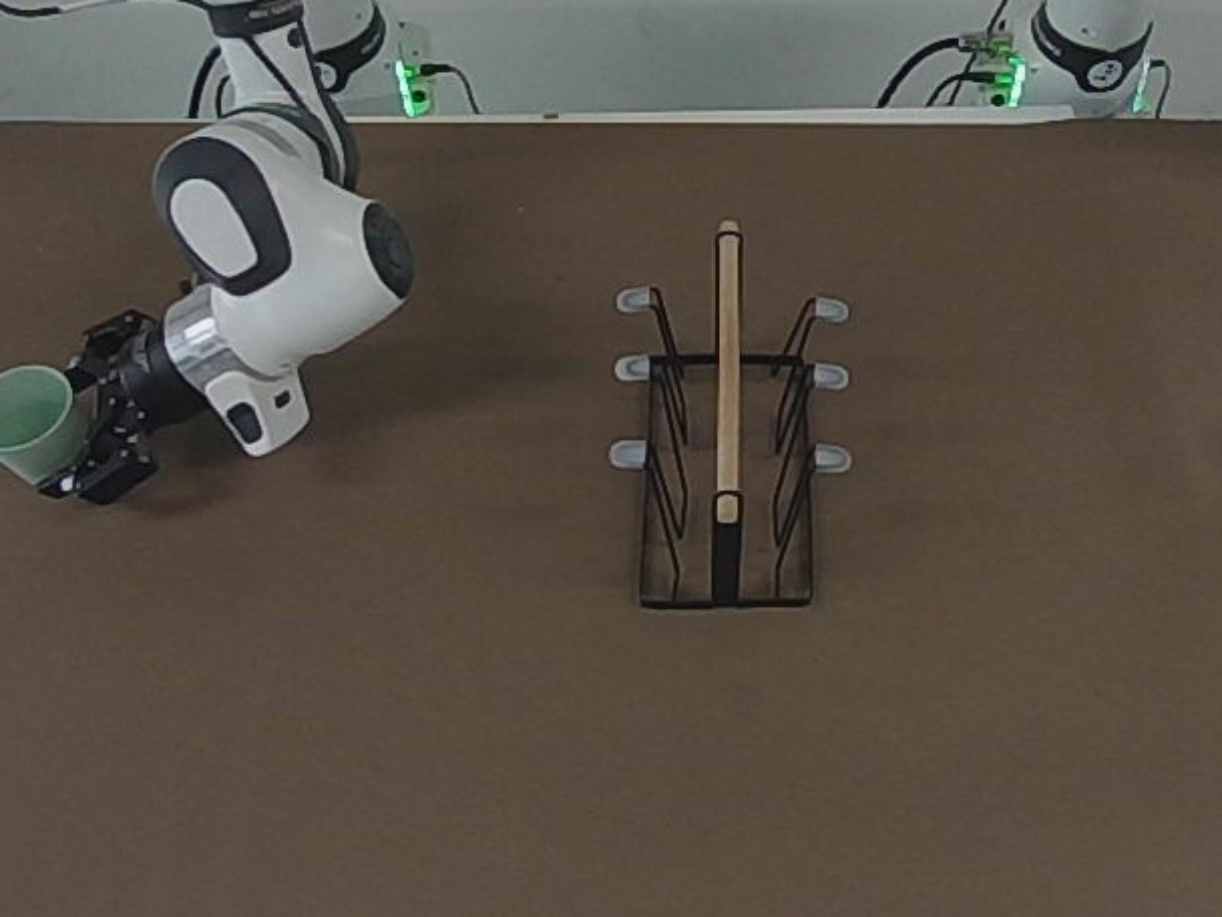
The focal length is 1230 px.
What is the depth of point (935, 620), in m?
0.941
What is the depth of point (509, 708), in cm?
89.5
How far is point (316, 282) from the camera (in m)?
0.849
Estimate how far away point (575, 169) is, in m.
1.207
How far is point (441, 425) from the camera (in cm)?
103.0
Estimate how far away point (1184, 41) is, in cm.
200.1
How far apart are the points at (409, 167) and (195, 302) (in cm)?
35.7
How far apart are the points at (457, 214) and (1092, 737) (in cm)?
71.7
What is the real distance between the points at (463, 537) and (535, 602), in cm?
8.1
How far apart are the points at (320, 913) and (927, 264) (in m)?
0.721
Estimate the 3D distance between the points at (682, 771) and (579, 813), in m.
0.076
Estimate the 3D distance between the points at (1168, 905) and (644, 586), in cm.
42.3
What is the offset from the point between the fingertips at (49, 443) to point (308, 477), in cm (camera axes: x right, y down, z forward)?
19.5, 3.0, 2.8
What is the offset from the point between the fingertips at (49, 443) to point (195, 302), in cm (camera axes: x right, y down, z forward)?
15.3, -10.7, -8.7
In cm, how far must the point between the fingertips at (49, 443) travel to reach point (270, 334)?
25.0
